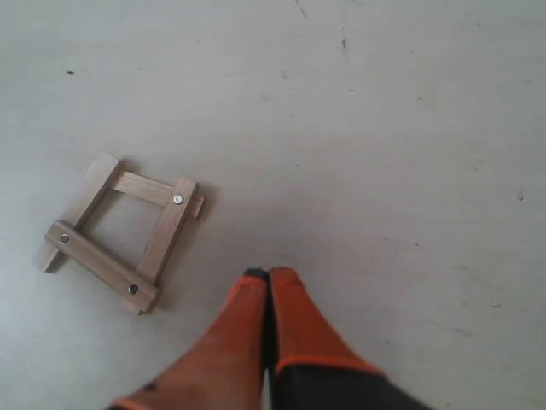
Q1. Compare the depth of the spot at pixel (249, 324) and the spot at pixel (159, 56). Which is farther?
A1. the spot at pixel (159, 56)

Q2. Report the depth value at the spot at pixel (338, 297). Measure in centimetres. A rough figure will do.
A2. 31 cm

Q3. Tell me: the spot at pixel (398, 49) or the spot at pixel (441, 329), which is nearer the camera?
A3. the spot at pixel (441, 329)

